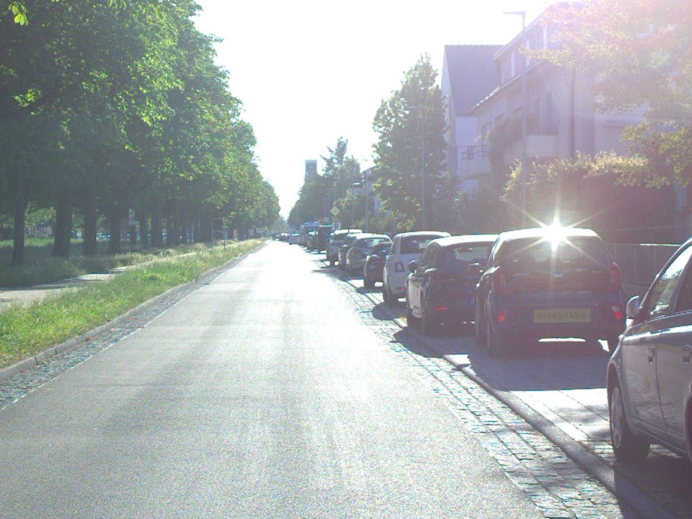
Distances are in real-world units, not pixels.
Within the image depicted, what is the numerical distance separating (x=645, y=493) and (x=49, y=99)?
36829 millimetres

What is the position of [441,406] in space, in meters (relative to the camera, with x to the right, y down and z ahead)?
(0.80, 1.23, 14.05)

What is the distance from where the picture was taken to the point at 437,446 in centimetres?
1155

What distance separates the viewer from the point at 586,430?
12.3m

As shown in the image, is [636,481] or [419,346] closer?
[636,481]

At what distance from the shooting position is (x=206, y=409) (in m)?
13.7

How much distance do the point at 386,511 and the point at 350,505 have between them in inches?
7.9

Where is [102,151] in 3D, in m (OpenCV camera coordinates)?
(-8.13, -3.60, 55.81)

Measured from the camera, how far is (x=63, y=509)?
9015 mm

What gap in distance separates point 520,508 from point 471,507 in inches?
12.4

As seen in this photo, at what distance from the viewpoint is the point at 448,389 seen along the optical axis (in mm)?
15554

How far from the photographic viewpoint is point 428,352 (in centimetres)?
2052

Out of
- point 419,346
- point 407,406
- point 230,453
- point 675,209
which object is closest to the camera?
point 230,453

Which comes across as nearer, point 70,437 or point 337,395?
point 70,437

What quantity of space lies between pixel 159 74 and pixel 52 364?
23796 mm

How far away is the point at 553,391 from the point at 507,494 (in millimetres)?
5542

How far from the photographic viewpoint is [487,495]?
31.6ft

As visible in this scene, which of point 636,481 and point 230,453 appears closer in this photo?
point 636,481

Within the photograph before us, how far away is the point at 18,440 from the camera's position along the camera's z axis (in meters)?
11.9

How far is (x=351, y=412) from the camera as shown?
13.5 m

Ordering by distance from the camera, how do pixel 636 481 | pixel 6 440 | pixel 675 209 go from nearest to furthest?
pixel 636 481, pixel 6 440, pixel 675 209

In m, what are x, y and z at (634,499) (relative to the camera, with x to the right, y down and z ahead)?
(1.64, 1.36, 9.56)

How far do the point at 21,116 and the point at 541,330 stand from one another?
28.3 metres
